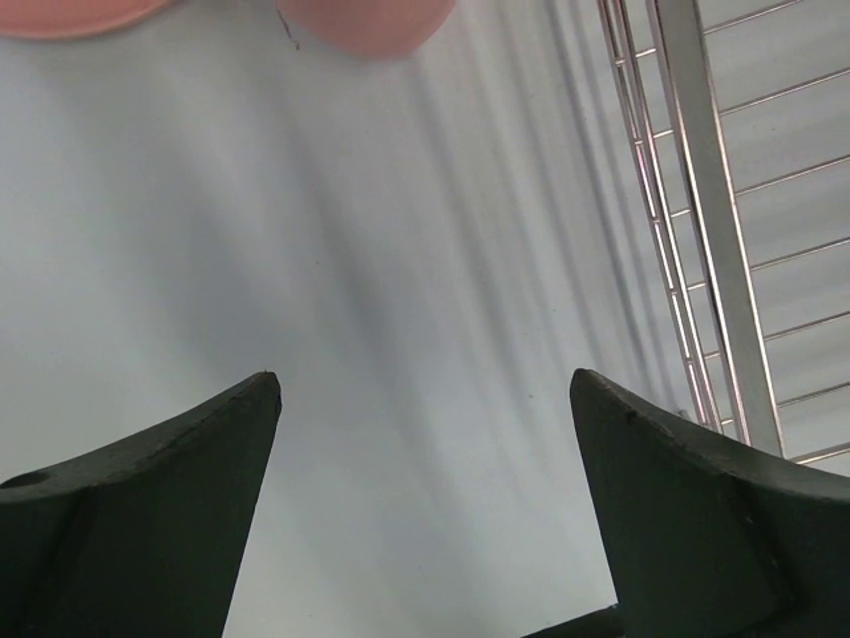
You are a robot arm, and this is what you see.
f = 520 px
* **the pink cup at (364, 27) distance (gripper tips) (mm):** 147
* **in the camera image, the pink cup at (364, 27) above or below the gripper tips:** above
